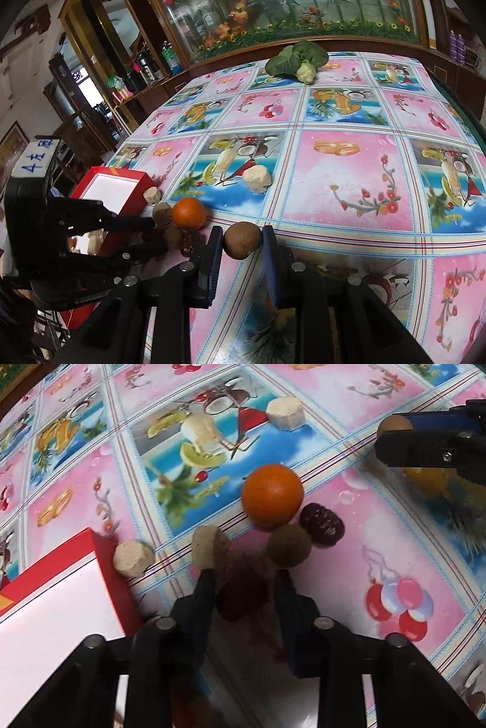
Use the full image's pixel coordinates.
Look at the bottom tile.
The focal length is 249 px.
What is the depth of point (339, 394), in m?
0.186
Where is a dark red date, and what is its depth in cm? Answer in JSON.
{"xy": [241, 596], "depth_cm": 12.2}
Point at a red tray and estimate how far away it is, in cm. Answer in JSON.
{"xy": [46, 576], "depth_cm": 13.0}
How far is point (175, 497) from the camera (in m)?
0.163
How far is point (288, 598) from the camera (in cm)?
9.5
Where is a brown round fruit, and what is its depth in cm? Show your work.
Location: (289, 545)
Opposite edges: (270, 560), (306, 531)
Apparent span = √((306 − 270)² + (560 − 531)²) = 46 px
Actual span ≈ 2.3 cm
Depth = focal length × actual span / apparent span = 249 × 2.3 / 46 = 12.4 cm
